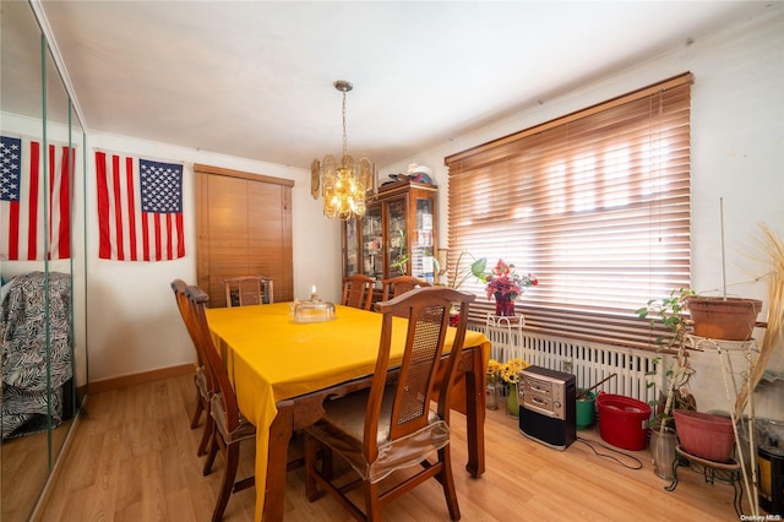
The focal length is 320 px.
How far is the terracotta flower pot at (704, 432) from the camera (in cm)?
165.9
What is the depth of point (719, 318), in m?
1.525
